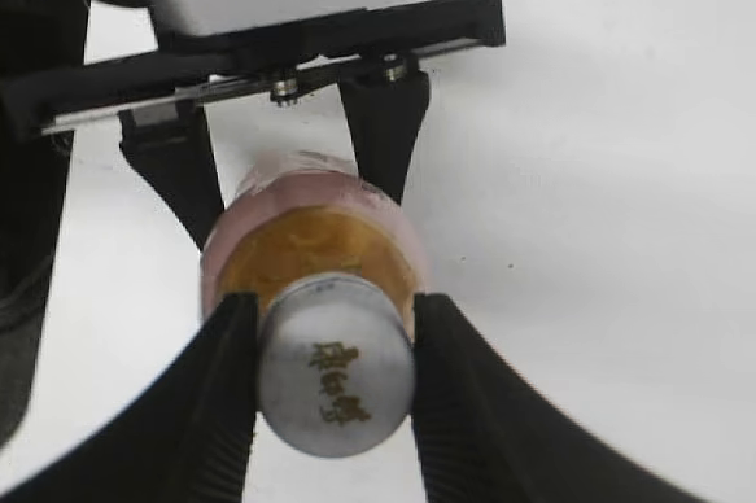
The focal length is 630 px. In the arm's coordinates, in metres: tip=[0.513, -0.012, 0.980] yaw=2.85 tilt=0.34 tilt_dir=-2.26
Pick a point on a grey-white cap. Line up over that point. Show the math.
Grey-white cap: at (336, 376)
Going straight down, the gripper lands at: (338, 344)
Gap right in the image ≈ -0.002 m
Gap up in the image ≈ -0.001 m
Image right, in the arm's axes = (cos(yaw), sin(yaw)) = (cos(2.85), sin(2.85)) = (-0.958, 0.287)
Image up, in the arm's axes = (-sin(yaw), cos(yaw)) = (-0.287, -0.958)
Move = gap right * image right + gap up * image up = -0.002 * (-0.958, 0.287) + (-0.001) * (-0.287, -0.958) = (0.002, 0.000) m
Goal = tip + move = (0.513, -0.012) + (0.002, 0.000) = (0.515, -0.012) m
Distance to move = sqrt(0.002^2 + 0.000^2) = 0.002 m
Lined up already (within 0.02 m)? 0.002 < 0.02, so yes
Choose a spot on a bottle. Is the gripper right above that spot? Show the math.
Bottle: at (313, 240)
Going straight down, the gripper lands at: (338, 344)
Gap right in the image ≈ -0.002 m
Gap up in the image ≈ 0.016 m
Image right, in the arm's axes = (cos(yaw), sin(yaw)) = (cos(2.85), sin(2.85)) = (-0.958, 0.287)
Image up, in the arm's axes = (-sin(yaw), cos(yaw)) = (-0.287, -0.958)
Move = gap right * image right + gap up * image up = -0.002 * (-0.958, 0.287) + 0.016 * (-0.287, -0.958) = (-0.003, -0.016) m
Goal = tip + move = (0.513, -0.012) + (-0.003, -0.016) = (0.510, -0.028) m
Distance to move = sqrt((-0.003)^2 + (-0.016)^2) = 0.016 m
Lined up (within 0.02 m)? 0.016 < 0.02, so yes
